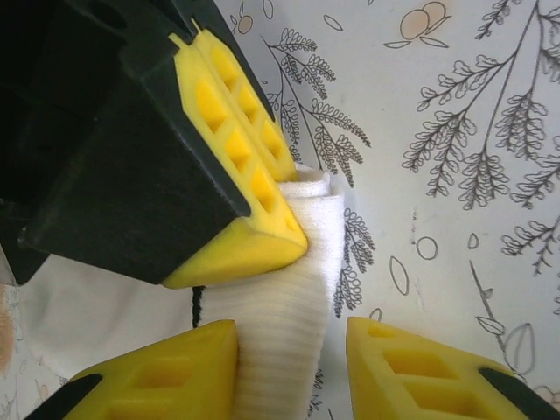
the point at (215, 124) depth from viewpoint: 7.4 centimetres.
the point at (482, 341) depth from viewpoint: 8.6 centimetres.
the cream sock at (280, 324) depth from viewpoint: 9.5 centimetres.
the point at (438, 221) depth from viewpoint: 9.5 centimetres.
